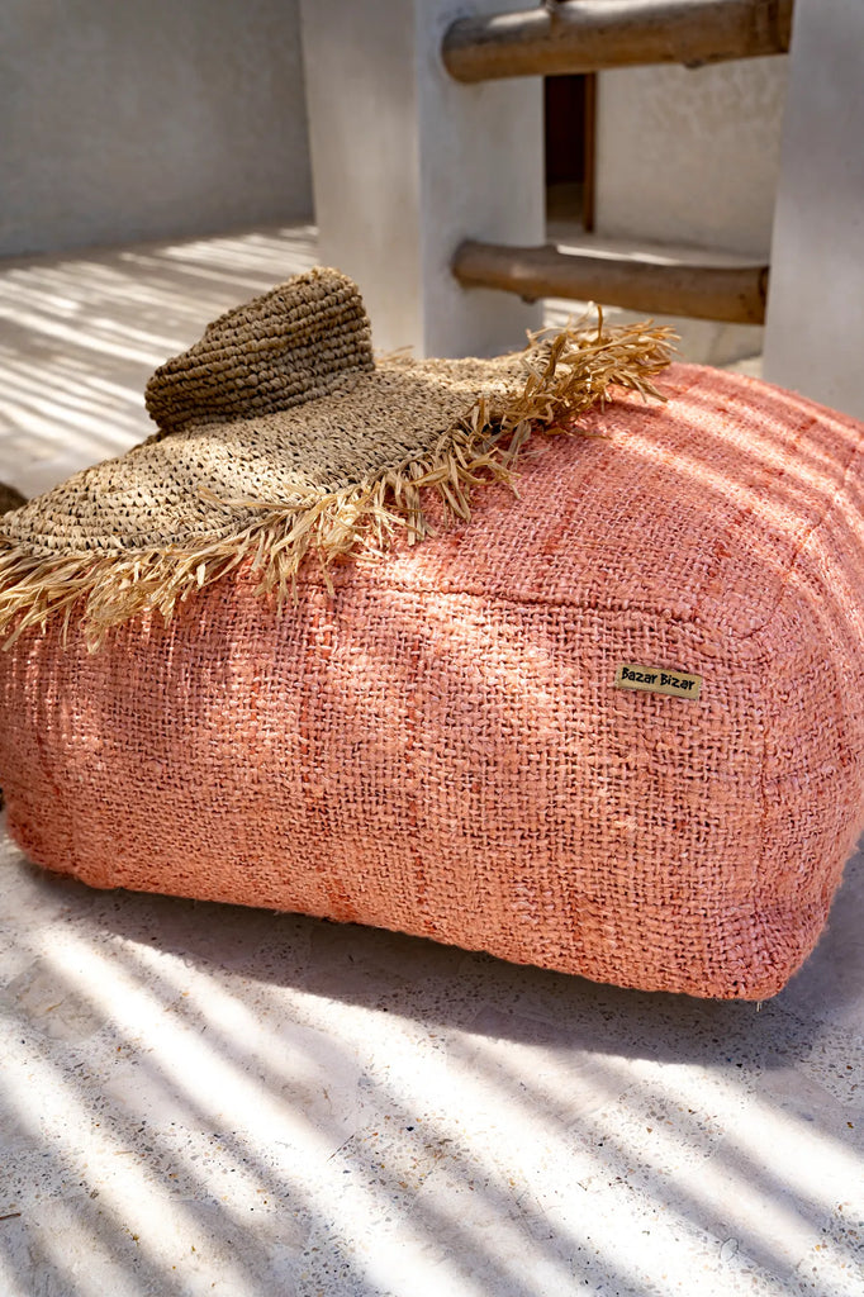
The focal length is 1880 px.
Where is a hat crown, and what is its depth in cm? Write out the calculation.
Pixel: (266, 356)
Opposite edges: (150, 413), (362, 309)
Apparent size = sqrt((362 - 150)**2 + (413 - 309)**2) = 236 px
True size ~ 17.9 cm
Depth = focal length * true size / apparent size = 1880 * 17.9 / 236 = 142.6 cm
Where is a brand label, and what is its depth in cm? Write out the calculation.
Pixel: (658, 682)
Opposite edges: (615, 673), (701, 688)
Apparent size = sqrt((701 - 615)**2 + (688 - 673)**2) = 87 px
True size ~ 5.5 cm
Depth = focal length * true size / apparent size = 1880 * 5.5 / 87 = 118.9 cm
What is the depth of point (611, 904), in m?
1.23
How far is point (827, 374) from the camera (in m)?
1.80
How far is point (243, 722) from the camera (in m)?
1.27
